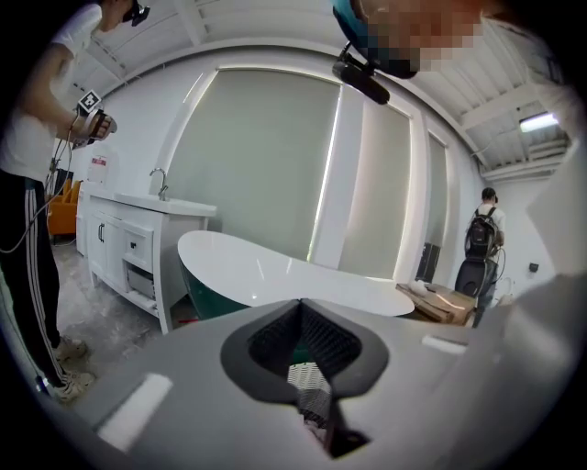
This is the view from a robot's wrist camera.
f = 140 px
[request] Would the spot at pixel (390, 274) be more than 200 centimetres from the camera in this shot?
[reply] No.
[request] Which one's further back, the spot at pixel (289, 127) or the spot at pixel (393, 275)?
[reply] The spot at pixel (393, 275).
[request] Say which is nearer to the lens: the spot at pixel (197, 227) or the spot at pixel (421, 217).
[reply] The spot at pixel (197, 227).
[request] Range to the spot at pixel (302, 155)?
[reply] 110.2 centimetres.
[request] Find the depth of the spot at pixel (350, 215).
[reply] 117.8 centimetres.
[request] Quick check: how far is the spot at pixel (302, 155) from the spot at pixel (421, 217)?
[reply] 127.4 centimetres.
